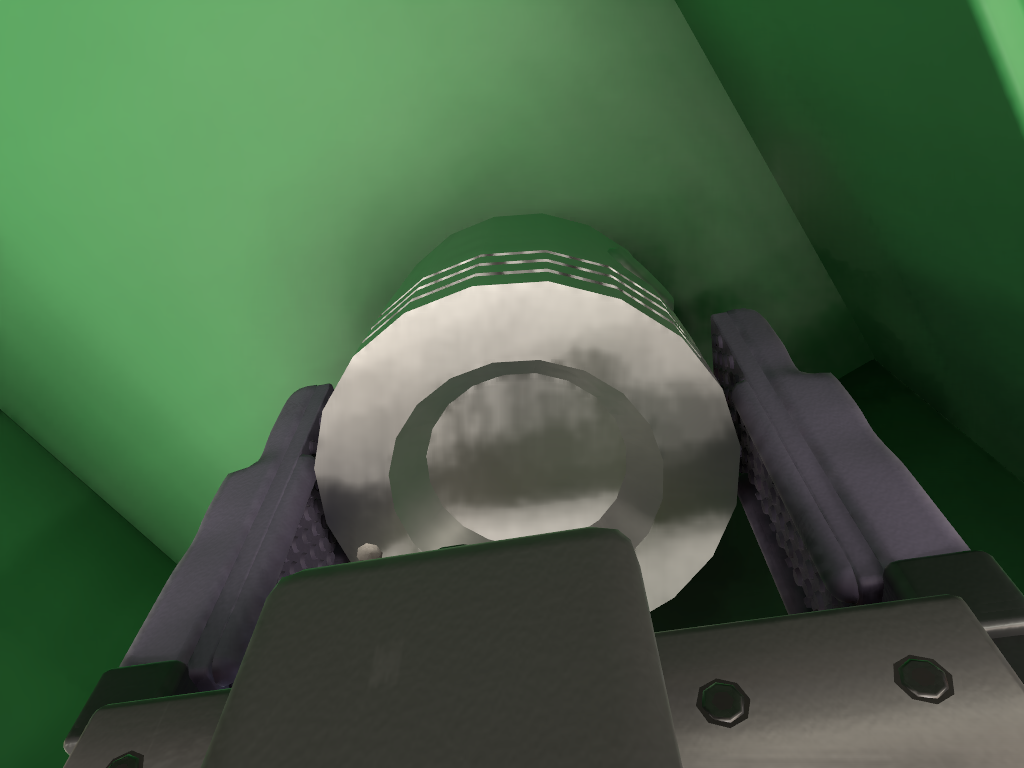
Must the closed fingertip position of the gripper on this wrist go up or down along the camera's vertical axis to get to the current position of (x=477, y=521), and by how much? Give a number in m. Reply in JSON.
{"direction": "down", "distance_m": 0.025}

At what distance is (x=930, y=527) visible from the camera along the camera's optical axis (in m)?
0.087

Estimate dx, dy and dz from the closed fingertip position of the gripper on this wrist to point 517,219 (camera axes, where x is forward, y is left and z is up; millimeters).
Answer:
(8, 2, 44)

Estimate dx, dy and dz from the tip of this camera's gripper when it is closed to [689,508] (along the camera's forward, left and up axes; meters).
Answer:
(-0.029, -0.030, -0.020)

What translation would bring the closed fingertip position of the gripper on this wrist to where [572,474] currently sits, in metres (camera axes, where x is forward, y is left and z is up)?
(-0.022, -0.009, -0.014)

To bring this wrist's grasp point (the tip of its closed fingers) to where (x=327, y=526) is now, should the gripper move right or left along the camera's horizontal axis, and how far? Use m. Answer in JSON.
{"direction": "left", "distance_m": 0.041}

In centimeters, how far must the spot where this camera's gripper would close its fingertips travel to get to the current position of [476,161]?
6.0

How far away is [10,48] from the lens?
0.160 m

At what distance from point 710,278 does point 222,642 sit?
140 millimetres

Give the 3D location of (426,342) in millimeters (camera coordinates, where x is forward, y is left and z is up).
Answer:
(117, 15, 7)

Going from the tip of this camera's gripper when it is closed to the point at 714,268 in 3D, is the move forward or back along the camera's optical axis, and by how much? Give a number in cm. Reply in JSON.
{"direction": "forward", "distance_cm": 1.9}

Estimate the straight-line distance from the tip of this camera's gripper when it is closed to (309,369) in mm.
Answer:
70

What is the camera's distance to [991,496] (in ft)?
0.428

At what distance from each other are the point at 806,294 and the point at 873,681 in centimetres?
13.5

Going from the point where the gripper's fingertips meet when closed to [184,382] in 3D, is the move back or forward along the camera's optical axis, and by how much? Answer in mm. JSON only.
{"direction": "forward", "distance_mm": 37}

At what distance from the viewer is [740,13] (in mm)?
117

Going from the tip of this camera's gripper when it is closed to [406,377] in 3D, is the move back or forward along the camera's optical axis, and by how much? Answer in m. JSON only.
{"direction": "back", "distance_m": 0.039}

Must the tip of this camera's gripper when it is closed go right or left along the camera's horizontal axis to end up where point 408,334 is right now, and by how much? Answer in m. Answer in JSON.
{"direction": "left", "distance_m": 0.021}

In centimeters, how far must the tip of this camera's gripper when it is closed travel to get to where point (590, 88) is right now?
7.5

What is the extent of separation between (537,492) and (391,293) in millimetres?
74
